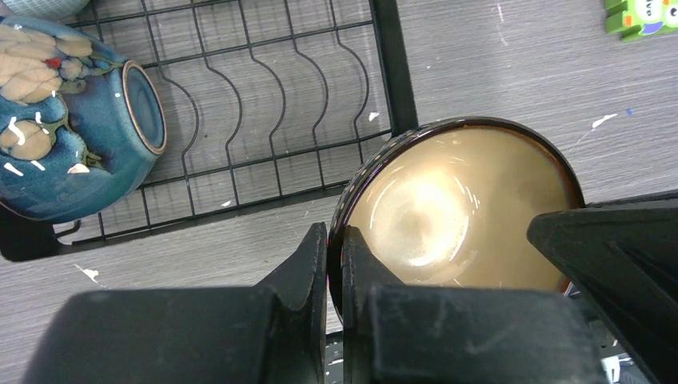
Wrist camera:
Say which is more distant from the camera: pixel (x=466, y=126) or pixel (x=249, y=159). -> pixel (x=249, y=159)
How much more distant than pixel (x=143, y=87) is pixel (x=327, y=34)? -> 2.9 inches
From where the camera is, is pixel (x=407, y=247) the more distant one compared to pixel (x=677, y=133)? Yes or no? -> no
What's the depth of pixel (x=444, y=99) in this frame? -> 12.5 inches
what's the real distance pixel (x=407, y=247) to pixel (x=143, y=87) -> 7.7 inches
